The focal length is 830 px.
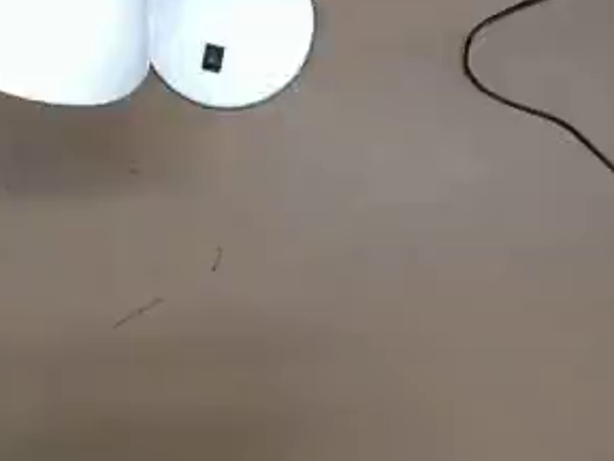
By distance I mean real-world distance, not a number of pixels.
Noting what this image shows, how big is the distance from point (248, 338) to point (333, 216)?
0.120 m

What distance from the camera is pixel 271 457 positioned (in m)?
0.668

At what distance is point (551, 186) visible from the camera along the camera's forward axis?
67.0 centimetres

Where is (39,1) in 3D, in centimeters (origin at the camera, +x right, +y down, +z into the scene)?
(-11.1, -9.5, 33.7)

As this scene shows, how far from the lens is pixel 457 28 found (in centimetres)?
67.1

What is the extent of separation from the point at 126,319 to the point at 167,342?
0.124 ft

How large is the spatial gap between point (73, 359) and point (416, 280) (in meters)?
0.284

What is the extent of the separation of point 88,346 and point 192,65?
24.1 centimetres

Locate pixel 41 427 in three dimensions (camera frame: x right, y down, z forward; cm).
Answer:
(-21.3, 15.8, 66.8)

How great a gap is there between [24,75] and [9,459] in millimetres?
428

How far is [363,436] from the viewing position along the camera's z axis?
0.669 m

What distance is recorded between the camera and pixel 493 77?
2.200ft

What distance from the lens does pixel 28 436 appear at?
66.8 cm

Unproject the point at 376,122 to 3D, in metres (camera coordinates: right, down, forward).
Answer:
(0.056, -0.088, 0.670)

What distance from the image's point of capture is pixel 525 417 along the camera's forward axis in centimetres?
66.8

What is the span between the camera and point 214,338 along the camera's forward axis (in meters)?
0.669

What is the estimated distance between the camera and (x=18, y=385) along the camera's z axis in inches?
26.31

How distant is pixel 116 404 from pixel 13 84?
386 millimetres
